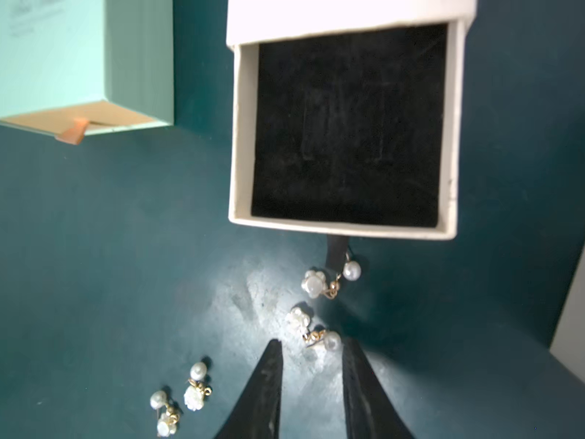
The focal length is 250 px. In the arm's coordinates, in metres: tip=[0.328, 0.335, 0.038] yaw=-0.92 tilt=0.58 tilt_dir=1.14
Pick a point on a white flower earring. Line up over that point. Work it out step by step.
White flower earring: pixel (198, 390)
Going straight down, the gripper lands at: (318, 331)
Offset right in the image ~ -0.067 m
Offset up in the image ~ -0.037 m
Image right, in the arm's axes = (cos(yaw), sin(yaw)) = (cos(-0.92), sin(-0.92)) = (0.606, -0.796)
Image up, in the arm's axes = (-sin(yaw), cos(yaw)) = (0.796, 0.606)
Move = offset right * image right + offset up * image up = -0.067 * (0.606, -0.796) + (-0.037) * (0.796, 0.606) = (-0.070, 0.031) m
Goal = tip + move = (0.328, 0.335) + (-0.070, 0.031) = (0.258, 0.366) m
Distance to move = sqrt((-0.070)**2 + 0.031**2) = 0.077 m
Lined up before the move (within 0.02 m)? 0.077 >= 0.02, so no
